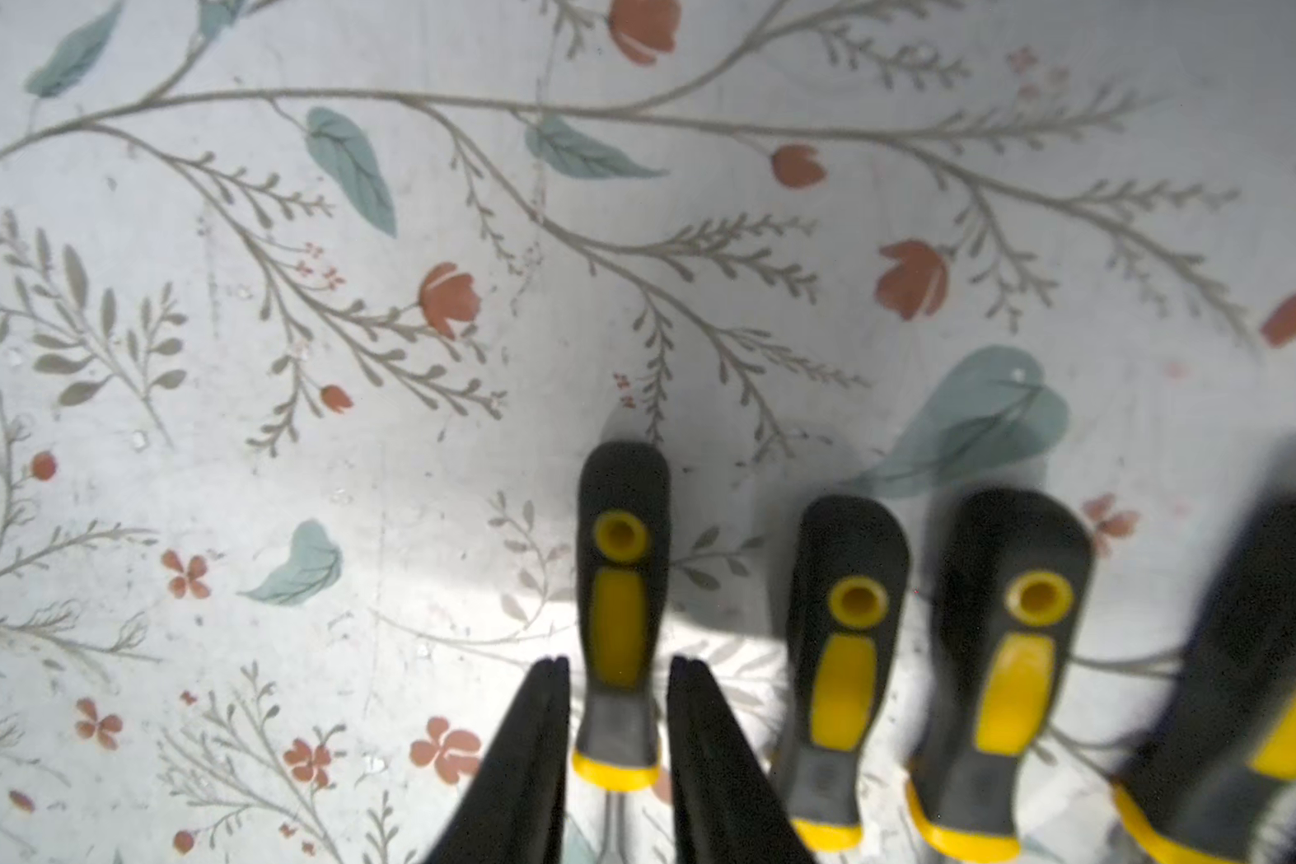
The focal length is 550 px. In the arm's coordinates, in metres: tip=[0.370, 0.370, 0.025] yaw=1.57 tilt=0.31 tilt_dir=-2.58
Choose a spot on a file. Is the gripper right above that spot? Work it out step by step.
File: at (621, 557)
Where the gripper would land: (627, 687)
Gap right in the picture ≈ -0.001 m
Gap up in the picture ≈ 0.026 m
Picture right, in the arm's axes = (cos(yaw), sin(yaw)) = (cos(1.57), sin(1.57)) = (0.001, 1.000)
Picture up, in the arm's axes = (-sin(yaw), cos(yaw)) = (-1.000, 0.001)
Move = gap right · picture right + gap up · picture up = -0.001 · (0.001, 1.000) + 0.026 · (-1.000, 0.001) = (-0.026, -0.001) m
Goal = tip + move = (0.370, 0.370) + (-0.026, -0.001) = (0.344, 0.369) m
Length of the move = √((-0.026)² + (-0.001)²) = 0.026 m
Lined up (within 0.02 m)? 0.026 ≥ 0.02, so no
